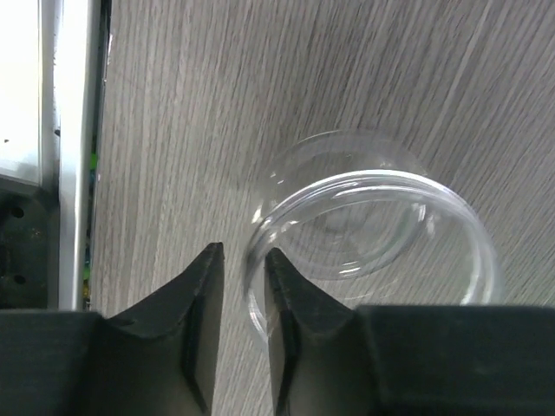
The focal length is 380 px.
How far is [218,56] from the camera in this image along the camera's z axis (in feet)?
0.483

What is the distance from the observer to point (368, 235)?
0.182 m

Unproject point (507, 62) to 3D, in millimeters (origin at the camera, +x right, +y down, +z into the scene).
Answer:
(89, -57, 152)

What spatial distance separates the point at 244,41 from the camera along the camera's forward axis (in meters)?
0.145

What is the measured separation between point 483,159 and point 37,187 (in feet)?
0.661

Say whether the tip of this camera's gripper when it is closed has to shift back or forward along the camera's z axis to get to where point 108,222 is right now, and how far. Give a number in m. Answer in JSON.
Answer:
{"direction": "forward", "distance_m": 0.028}

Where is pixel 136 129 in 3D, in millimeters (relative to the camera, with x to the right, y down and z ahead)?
(-61, -34, 158)

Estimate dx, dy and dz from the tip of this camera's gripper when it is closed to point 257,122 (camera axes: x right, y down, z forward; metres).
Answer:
(0.006, -0.055, 0.010)

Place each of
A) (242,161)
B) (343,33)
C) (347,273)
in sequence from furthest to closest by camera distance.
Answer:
(347,273) → (242,161) → (343,33)

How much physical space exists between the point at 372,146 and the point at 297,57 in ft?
0.161

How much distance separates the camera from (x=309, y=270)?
190 millimetres

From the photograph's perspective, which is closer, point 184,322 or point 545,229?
point 184,322

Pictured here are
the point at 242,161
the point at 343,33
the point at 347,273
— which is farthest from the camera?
the point at 347,273

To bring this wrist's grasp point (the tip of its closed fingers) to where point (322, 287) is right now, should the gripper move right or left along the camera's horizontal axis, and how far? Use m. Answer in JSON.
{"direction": "right", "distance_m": 0.037}

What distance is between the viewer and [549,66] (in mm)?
154

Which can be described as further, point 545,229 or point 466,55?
point 545,229

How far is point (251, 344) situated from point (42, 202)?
0.434 ft

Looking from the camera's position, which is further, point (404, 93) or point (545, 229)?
point (545, 229)

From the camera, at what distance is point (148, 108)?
6.10 inches

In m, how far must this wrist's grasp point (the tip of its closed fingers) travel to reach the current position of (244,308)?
0.059

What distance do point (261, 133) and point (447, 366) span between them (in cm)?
13.8

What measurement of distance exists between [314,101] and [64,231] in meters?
0.133

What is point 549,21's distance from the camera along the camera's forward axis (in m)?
0.147

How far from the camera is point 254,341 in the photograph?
8.24 inches

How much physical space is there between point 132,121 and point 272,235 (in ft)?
0.262

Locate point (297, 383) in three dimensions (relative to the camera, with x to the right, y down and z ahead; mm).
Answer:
(4, 34, 72)

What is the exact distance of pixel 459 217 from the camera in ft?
0.580
